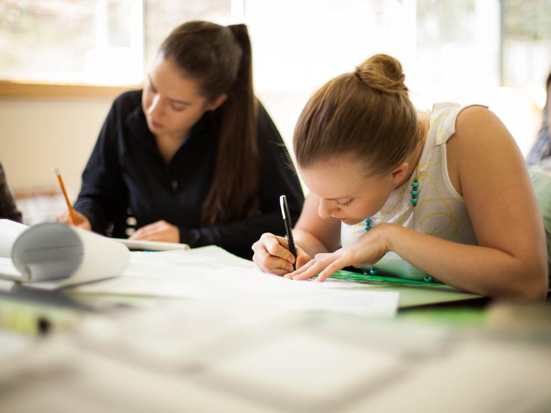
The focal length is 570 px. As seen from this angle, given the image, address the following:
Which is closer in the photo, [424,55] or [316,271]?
[316,271]

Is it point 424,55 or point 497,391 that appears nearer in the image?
point 497,391

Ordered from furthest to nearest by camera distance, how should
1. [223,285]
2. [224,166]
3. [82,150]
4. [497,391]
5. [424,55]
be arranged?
[424,55], [82,150], [224,166], [223,285], [497,391]

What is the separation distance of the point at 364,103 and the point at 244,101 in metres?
0.77

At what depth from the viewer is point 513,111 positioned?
18.7 feet

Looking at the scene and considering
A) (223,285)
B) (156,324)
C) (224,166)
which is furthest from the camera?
(224,166)

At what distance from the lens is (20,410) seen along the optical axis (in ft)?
1.14

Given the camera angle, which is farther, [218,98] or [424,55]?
[424,55]

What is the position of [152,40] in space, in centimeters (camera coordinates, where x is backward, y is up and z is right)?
(-364, 106, -79)

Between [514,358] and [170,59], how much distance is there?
1.26m

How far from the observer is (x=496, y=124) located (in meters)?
0.96

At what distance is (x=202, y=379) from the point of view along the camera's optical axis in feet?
1.27

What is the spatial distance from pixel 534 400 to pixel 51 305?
0.45 metres

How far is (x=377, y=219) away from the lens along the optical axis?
1.12 m

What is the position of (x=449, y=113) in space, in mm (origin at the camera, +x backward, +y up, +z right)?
(-1036, 169, 315)

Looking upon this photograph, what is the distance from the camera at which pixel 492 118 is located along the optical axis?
3.20 feet

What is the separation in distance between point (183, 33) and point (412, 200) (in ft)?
2.66

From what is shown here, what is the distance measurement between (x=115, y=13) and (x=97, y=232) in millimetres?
2293

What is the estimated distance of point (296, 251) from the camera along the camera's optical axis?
1.04m

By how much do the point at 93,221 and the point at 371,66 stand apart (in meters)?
0.90

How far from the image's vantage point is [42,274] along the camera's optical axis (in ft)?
2.34

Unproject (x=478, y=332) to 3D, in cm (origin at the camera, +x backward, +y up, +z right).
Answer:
(-46, -10, 16)

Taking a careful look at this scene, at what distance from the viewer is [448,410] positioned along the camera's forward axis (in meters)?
0.35
